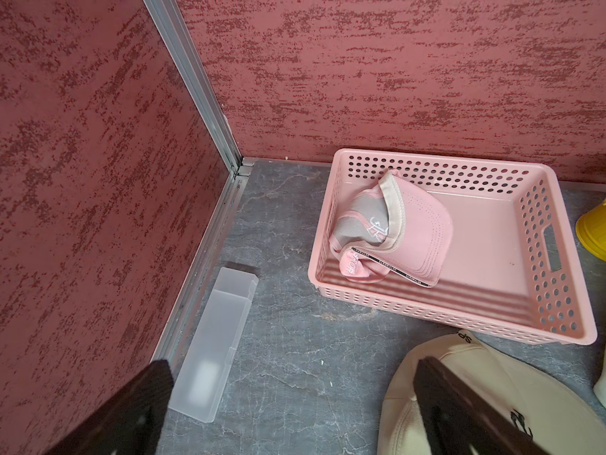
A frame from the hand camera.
### Does the camera see the surface at (280, 234) at a greater distance than the surface at (59, 162)?
yes

### Of the surface at (331, 398) and the surface at (177, 123), which sits deeper in the scene?
the surface at (177, 123)

### Can you tell me whether the surface at (342, 328) or the surface at (278, 107) is closer to the camera?
the surface at (342, 328)

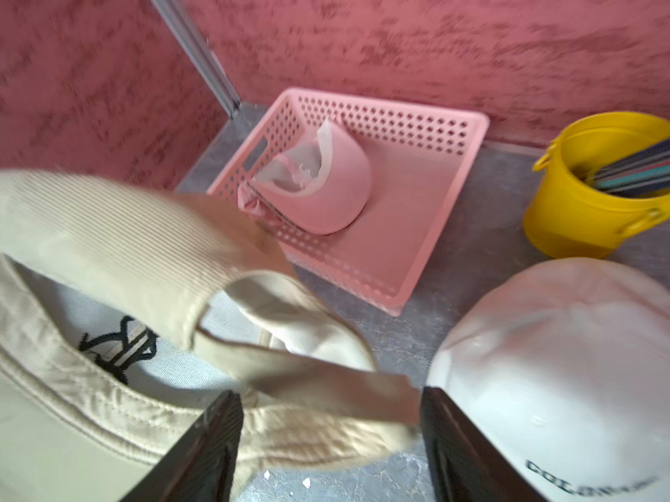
### Does the camera see the surface at (653, 318) at a greater distance than the surface at (103, 134)?
no

### Of the surface at (15, 85) and the surface at (447, 479), which sits deeper in the scene?
the surface at (15, 85)

### Can you tell me whether the surface at (533, 224) or the surface at (24, 124) is closer to the camera?
the surface at (533, 224)

